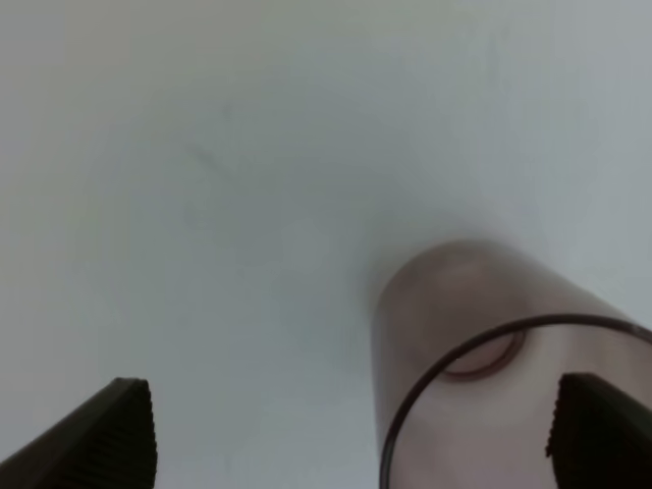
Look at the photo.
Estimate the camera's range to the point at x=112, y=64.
19.8 cm.
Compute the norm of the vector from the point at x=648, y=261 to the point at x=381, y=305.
8.5 cm.
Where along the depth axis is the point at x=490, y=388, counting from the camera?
20.9 cm.
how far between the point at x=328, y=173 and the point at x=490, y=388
9.0 cm.
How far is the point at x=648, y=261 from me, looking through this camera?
19.8 cm.
